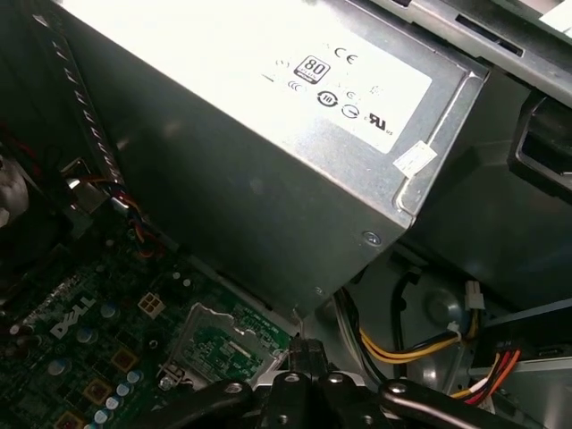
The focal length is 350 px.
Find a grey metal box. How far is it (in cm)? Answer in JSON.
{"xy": [266, 122], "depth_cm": 10.3}
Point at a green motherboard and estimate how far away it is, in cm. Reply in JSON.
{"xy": [120, 330], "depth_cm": 20.0}
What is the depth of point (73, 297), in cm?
20.3
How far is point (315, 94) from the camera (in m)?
0.112
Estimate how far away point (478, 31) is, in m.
0.128
